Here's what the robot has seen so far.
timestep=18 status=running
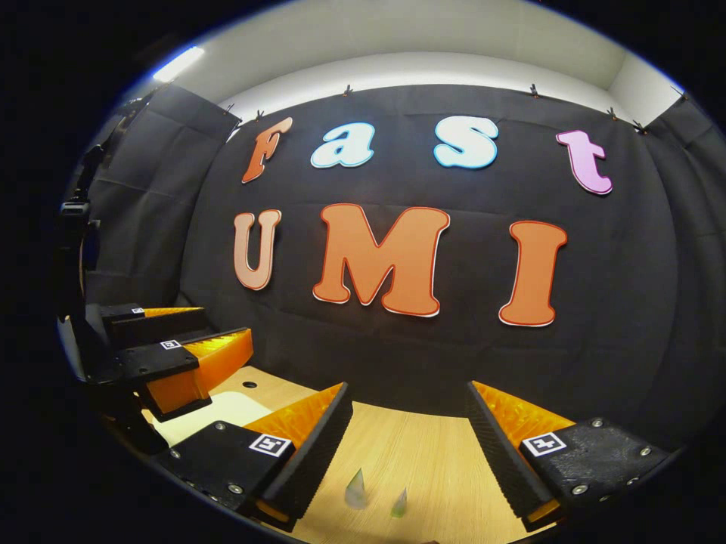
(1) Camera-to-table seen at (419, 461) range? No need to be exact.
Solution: 38 centimeters
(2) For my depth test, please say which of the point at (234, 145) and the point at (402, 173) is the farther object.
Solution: the point at (234, 145)
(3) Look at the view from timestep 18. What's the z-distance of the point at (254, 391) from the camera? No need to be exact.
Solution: 65 centimeters
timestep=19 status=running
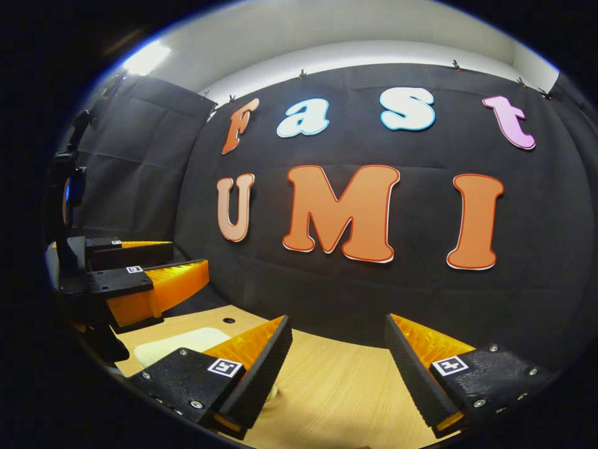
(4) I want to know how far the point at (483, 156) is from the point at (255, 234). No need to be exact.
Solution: 82 centimeters
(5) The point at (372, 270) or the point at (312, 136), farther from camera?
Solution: the point at (312, 136)
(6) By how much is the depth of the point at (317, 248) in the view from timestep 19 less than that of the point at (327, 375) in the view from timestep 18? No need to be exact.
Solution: 9 centimeters
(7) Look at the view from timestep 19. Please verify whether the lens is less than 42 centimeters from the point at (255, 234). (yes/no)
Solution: no
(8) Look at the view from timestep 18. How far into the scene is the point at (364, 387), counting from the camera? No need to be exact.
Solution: 65 centimeters
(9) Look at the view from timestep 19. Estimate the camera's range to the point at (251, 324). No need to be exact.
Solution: 69 centimeters
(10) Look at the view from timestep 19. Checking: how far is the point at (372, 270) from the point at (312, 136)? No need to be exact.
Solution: 54 centimeters
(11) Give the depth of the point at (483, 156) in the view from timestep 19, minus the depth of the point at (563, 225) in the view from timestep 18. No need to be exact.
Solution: -10 centimeters
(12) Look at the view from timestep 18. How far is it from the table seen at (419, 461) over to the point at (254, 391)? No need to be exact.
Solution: 55 centimeters
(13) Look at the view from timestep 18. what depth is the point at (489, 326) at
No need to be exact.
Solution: 52 centimeters
